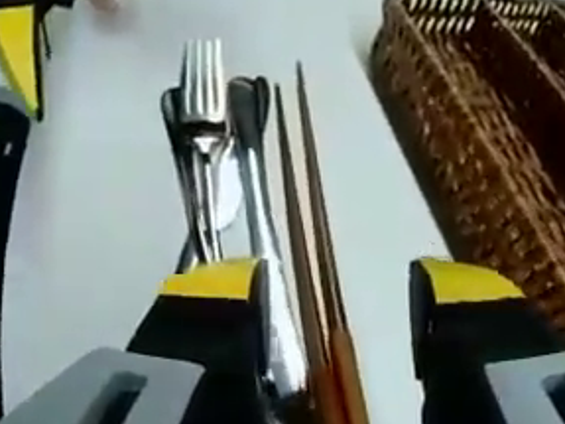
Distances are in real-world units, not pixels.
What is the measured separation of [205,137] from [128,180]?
0.159ft

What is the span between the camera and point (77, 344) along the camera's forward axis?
0.160 metres

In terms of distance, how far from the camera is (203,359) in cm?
7.7

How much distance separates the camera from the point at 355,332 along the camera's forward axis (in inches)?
6.97

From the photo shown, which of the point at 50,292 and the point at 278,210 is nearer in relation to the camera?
the point at 50,292

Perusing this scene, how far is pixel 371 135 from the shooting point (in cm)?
23.9

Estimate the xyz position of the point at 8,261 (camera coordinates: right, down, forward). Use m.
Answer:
(-0.132, 0.035, 0.172)

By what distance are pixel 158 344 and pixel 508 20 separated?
33.6cm

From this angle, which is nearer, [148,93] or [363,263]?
[363,263]

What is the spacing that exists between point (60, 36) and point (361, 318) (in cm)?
27.3

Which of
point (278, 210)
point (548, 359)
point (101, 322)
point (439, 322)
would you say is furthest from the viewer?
point (278, 210)

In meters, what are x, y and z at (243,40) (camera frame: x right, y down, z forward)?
(-0.029, -0.119, 0.274)

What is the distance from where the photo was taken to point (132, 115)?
0.229 metres

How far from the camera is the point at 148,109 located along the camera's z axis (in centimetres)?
23.3

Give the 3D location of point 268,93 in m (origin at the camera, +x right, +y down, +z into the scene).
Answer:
(-0.009, -0.072, 0.247)

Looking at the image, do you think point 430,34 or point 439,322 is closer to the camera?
point 439,322

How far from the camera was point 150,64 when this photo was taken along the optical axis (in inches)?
9.95

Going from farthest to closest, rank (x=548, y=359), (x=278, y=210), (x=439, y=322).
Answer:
(x=278, y=210)
(x=439, y=322)
(x=548, y=359)

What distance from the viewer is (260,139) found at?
0.228 metres

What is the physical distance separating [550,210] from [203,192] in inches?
7.70

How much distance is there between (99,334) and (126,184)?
7.9 centimetres

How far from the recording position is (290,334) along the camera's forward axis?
0.172m

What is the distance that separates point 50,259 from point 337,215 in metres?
0.143
